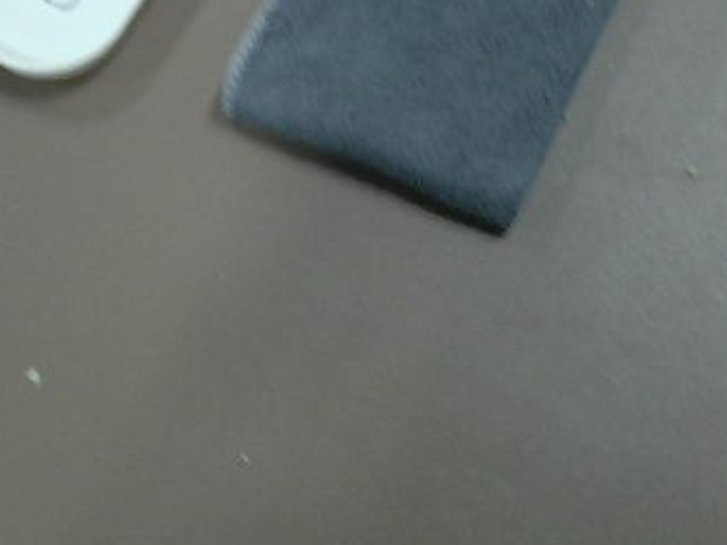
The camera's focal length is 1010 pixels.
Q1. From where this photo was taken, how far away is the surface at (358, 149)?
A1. About 0.381 meters.

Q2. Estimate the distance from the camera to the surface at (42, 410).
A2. 0.359 meters.

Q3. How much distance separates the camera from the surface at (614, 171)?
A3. Close to 0.393 meters.

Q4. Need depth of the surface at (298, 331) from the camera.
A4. About 0.370 meters.

